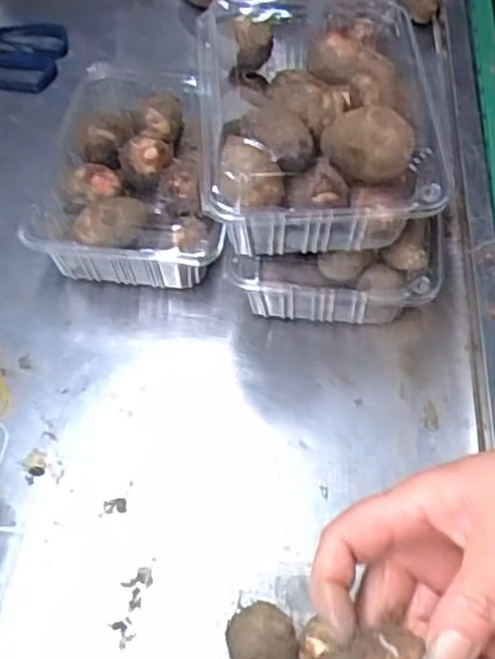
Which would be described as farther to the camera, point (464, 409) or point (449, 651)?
point (464, 409)

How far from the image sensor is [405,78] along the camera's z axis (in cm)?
42.1

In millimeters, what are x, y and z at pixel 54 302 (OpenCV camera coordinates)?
(-132, -18, 503)

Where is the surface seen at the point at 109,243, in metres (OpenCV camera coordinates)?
(-0.087, -0.054, 0.462)

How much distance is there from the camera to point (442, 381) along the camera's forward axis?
466mm

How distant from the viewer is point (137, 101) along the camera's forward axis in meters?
0.55

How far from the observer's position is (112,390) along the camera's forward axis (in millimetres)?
465

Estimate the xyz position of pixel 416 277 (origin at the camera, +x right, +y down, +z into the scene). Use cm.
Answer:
(10.1, -3.1, 43.9)

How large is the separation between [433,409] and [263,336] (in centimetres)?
12.0

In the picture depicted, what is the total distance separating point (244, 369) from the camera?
47.2 centimetres

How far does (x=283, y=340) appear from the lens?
483 millimetres

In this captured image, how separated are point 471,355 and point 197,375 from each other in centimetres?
17.9

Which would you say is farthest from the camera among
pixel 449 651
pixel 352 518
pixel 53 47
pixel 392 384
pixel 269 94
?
pixel 53 47

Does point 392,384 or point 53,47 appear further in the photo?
point 53,47

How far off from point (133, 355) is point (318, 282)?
13.2 cm

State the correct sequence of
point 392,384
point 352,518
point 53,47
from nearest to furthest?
point 352,518 → point 392,384 → point 53,47

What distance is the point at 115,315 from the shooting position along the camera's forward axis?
498 mm

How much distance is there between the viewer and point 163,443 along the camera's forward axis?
1.467 feet

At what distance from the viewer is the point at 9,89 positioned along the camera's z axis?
611 millimetres

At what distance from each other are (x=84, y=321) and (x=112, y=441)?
3.64 inches

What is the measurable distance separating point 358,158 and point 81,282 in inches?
8.45

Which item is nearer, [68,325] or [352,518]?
[352,518]

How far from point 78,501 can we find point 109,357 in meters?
0.10
